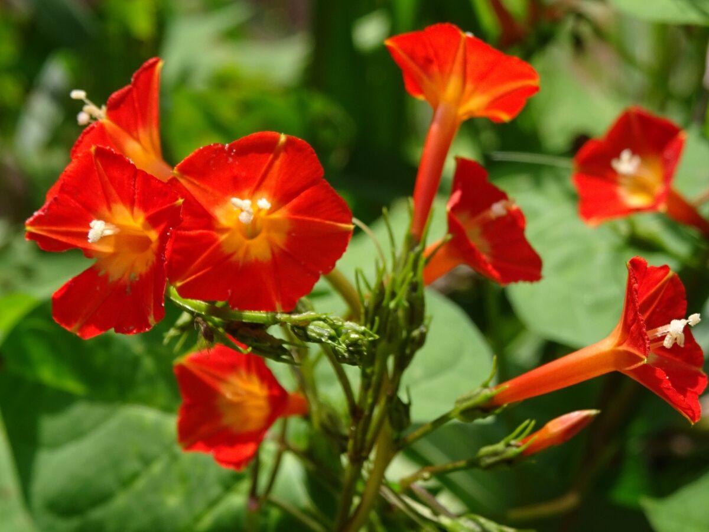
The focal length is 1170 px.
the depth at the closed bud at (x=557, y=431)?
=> 0.135 m
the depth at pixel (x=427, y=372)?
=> 0.168 m
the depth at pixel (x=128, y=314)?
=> 0.124 m
